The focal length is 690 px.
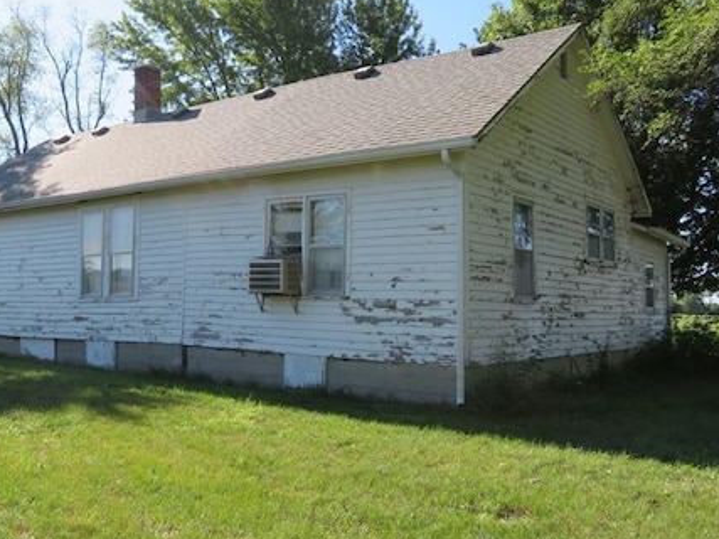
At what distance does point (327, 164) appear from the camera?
9040 mm

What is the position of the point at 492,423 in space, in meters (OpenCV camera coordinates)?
(1.42, 1.65, 7.61)

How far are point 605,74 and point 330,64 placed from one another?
20.7 metres

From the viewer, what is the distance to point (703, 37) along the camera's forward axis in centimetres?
864

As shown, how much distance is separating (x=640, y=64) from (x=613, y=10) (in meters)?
1.34

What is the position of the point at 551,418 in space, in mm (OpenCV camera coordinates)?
(2177, 1693, 8105)

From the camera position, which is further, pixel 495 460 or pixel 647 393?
pixel 647 393

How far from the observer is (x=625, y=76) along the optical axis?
33.2ft

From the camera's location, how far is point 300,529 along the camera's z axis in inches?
155

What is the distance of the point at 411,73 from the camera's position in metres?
11.9

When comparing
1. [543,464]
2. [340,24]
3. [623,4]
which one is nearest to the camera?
[543,464]

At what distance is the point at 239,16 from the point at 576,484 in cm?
2835

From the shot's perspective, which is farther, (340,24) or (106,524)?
(340,24)

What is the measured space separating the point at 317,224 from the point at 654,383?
688 centimetres

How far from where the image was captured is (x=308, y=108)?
12.0 meters

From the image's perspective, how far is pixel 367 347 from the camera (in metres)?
9.02

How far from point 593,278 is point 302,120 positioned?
5.71m

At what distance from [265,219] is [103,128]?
9.33m

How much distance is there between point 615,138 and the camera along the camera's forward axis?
13203 millimetres

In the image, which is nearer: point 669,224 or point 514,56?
point 514,56

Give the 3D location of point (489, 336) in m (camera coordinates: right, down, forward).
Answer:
(1.65, 0.84, 9.01)

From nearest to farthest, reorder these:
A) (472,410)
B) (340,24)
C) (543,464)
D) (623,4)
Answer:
(543,464), (472,410), (623,4), (340,24)

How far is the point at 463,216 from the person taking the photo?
27.6 feet
